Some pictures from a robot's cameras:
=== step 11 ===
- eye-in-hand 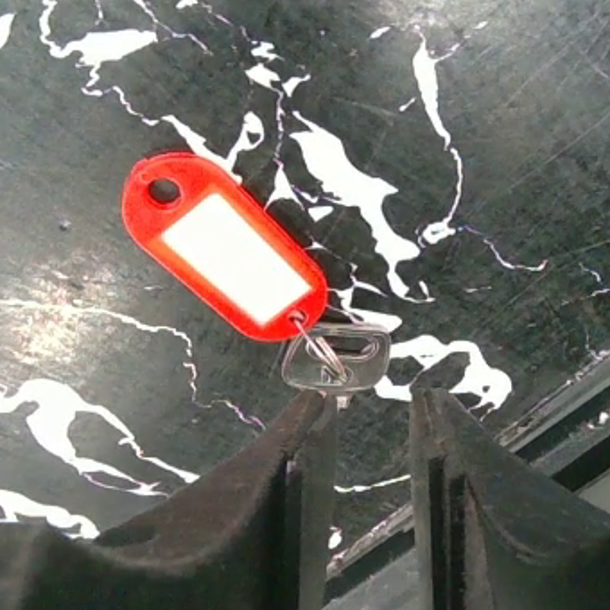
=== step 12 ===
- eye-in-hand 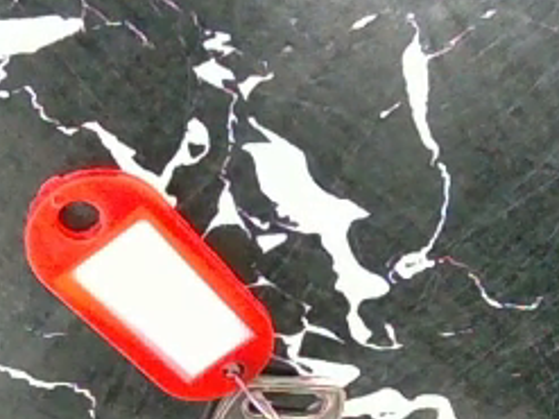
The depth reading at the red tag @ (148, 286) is 13.9 cm.
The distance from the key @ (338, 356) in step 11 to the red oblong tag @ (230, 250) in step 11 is 3.8 cm.
